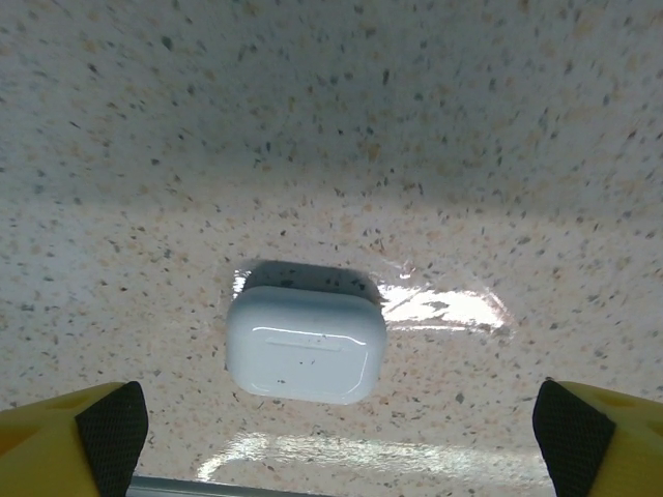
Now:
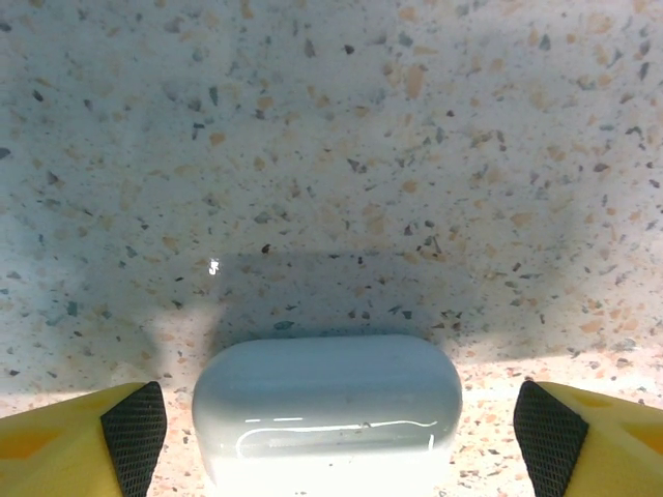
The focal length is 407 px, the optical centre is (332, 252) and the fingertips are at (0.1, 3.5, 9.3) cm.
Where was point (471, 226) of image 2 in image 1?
[402, 235]
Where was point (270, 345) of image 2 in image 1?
[277, 289]
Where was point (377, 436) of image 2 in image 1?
[330, 346]
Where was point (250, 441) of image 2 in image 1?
[257, 335]
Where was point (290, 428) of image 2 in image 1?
[280, 329]
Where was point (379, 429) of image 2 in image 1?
[331, 340]
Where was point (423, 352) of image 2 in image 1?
[365, 305]
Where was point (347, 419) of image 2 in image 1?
[313, 330]
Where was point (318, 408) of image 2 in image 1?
[297, 322]
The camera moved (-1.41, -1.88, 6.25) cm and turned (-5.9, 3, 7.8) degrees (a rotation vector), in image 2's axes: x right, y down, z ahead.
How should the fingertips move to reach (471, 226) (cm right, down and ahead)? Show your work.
Same point in image 1: (402, 235)
Lens distortion: small
Corrected for the turn = (402, 235) rotated by (5.9, -3, -7.8) degrees = (375, 185)
Disparity in x = 375 - 471 = -96 px
Pixels from centre = 375 - 332 = 43 px
Depth = (focal length * move right - pixels from centre * move ahead) / disparity = (407 * (-1.41) - 43 * 6.25) / (-96) = (-573.87 - 268.75) / (-96) = -842.62 / (-96) = 8.8 cm
Right of the camera = (x - centre x) * depth / focal length = (471 - 332) * 8.8 / 407 = 3.0 cm
Down from the camera = (y - centre y) * depth / focal length = (226 - 252) * 8.8 / 407 = -0.6 cm
Offset = (right, down, depth) - fingertips = (3.0, -0.6, 8.8) - (0.1, 3.5, 9.3) = (2.9, -4.1, -0.5) cm
Between the fingers? no
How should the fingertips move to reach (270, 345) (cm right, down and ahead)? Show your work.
Same point in image 1: (277, 289)
Lens distortion: small
Corrected for the turn = (277, 289) rotated by (5.9, -3, -7.8) degrees = (258, 256)
Disparity in y = 256 - 345 = -89 px
Pixels from centre = 256 - 252 = 4 px
Depth = (focal length * move down - pixels from centre * move ahead) / disparity = (407 * (-1.88) - 4 * 6.25) / (-89) = (-765.16 - 25) / (-89) = -790.16 / (-89) = 8.9 cm
Right of the camera = (x - centre x) * depth / focal length = (270 - 332) * 8.9 / 407 = -1.4 cm
Down from the camera = (y - centre y) * depth / focal length = (345 - 252) * 8.9 / 407 = 2.0 cm
Offset = (right, down, depth) - fingertips = (-1.4, 2.0, 8.9) - (0.1, 3.5, 9.3) = (-1.5, -1.5, -0.4) cm
Between the fingers? maybe
